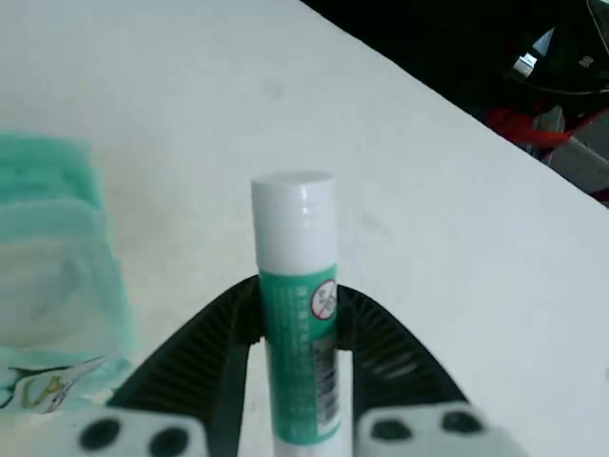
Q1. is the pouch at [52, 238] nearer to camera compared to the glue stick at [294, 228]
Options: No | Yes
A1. No

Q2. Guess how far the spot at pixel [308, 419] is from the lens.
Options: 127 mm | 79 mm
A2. 127 mm

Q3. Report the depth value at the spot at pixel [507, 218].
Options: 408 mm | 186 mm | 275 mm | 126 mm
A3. 408 mm

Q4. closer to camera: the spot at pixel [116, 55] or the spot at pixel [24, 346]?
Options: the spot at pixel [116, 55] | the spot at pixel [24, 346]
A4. the spot at pixel [24, 346]

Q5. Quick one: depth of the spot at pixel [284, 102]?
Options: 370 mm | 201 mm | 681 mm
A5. 370 mm

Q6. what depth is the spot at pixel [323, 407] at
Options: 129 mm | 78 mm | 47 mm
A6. 129 mm

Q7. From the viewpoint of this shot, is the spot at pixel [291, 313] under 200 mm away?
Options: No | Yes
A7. Yes

